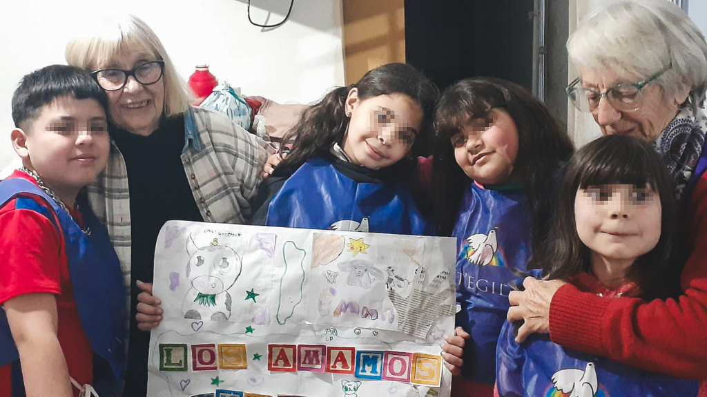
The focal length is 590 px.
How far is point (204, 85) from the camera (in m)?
2.154
